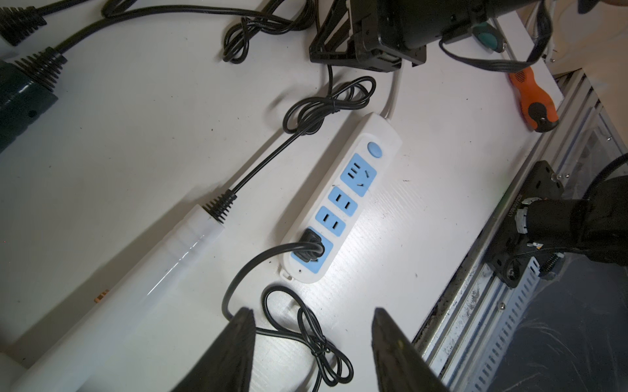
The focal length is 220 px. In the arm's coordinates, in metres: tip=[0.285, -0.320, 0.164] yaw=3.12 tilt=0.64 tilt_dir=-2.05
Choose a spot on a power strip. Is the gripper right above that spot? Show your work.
Power strip: pixel (337, 203)
Spot straight below the gripper: (270, 258)
Error right in the image ≈ 0.064 m
Error up in the image ≈ 0.054 m
Image right, in the arm's axes = (cos(yaw), sin(yaw)) = (cos(3.12), sin(3.12)) = (-1.000, 0.022)
Image up, in the arm's axes = (-sin(yaw), cos(yaw)) = (-0.022, -1.000)
Move = error right × image right + error up × image up = 0.064 × (-1.000, 0.022) + 0.054 × (-0.022, -1.000) = (-0.065, -0.053) m
Goal = tip + move = (0.285, -0.320) + (-0.065, -0.053) = (0.220, -0.373) m
Length of the move = √((-0.065)² + (-0.053)²) = 0.084 m
Lined up (within 0.02 m)? 0.084 ≥ 0.02, so no
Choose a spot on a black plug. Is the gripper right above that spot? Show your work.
Black plug: pixel (308, 256)
Spot straight below the gripper: (270, 258)
Error right in the image ≈ 0.031 m
Error up in the image ≈ 0.007 m
Image right, in the arm's axes = (cos(yaw), sin(yaw)) = (cos(3.12), sin(3.12)) = (-1.000, 0.022)
Image up, in the arm's axes = (-sin(yaw), cos(yaw)) = (-0.022, -1.000)
Move = error right × image right + error up × image up = 0.031 × (-1.000, 0.022) + 0.007 × (-0.022, -1.000) = (-0.031, -0.006) m
Goal = tip + move = (0.285, -0.320) + (-0.031, -0.006) = (0.254, -0.326) m
Length of the move = √((-0.031)² + (-0.006)²) = 0.032 m
Lined up (within 0.02 m)? 0.032 ≥ 0.02, so no
